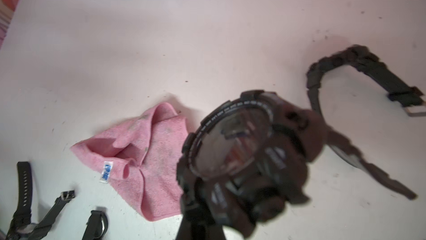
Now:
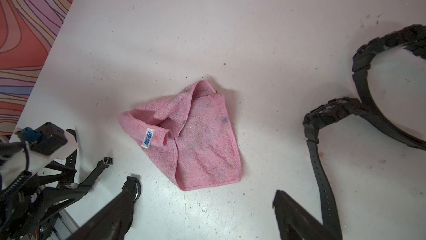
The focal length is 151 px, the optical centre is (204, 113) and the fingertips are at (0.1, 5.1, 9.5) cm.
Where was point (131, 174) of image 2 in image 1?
[96, 207]
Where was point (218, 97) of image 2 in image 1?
[179, 122]
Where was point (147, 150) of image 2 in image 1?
[110, 181]
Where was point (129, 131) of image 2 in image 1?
[87, 164]
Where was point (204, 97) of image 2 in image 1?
[165, 121]
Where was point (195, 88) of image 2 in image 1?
[154, 113]
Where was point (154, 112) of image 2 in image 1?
[114, 139]
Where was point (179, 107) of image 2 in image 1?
[139, 134]
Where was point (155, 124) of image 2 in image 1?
[114, 154]
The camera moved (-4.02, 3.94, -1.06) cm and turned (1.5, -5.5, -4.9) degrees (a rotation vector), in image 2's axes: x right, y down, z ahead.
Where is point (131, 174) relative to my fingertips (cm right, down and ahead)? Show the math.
Same point in image 1: (96, 207)
Lens distortion: small, but non-square pixels can throw off triangulation
Depth by eye ~ 31.0 cm
Right of the camera ~ -14.9 cm
Down from the camera ~ 11.7 cm
From the fingertips = (right, down, depth) - fingertips = (-14.9, 11.7, 31.0) - (0.1, 5.1, 9.5) = (-15.0, 6.6, 21.5) cm
Between the fingers? no
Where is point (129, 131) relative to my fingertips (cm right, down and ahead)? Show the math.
Same point in image 1: (87, 164)
Lens distortion: small
Without the rotation = (87, 164) rotated by (-1.5, 5.5, 4.9) degrees = (104, 156)
Parallax in x = 104 - 129 = -25 px
Pixels from centre = 104 - 204 = -100 px
Depth = (focal length * move right - pixels from centre * move ahead) / parallax = (151 * (-4.02) - (-100) * (-1.06)) / (-25) = (-607.02 - 106) / (-25) = -713.02 / (-25) = 28.5 cm
Right of the camera ~ -14.1 cm
Down from the camera ~ 3.2 cm
From the fingertips = (right, down, depth) - fingertips = (-14.1, 3.2, 28.5) - (0.1, 5.1, 9.5) = (-14.2, -1.9, 19.0) cm
Between the fingers? no
